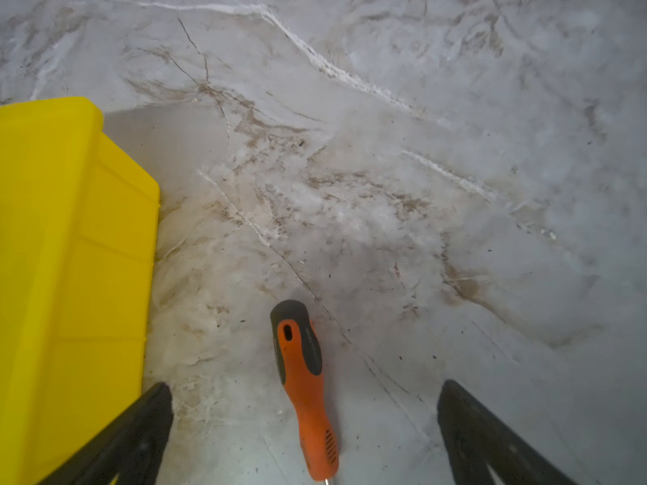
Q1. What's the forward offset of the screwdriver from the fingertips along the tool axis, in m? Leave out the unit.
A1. 0.04

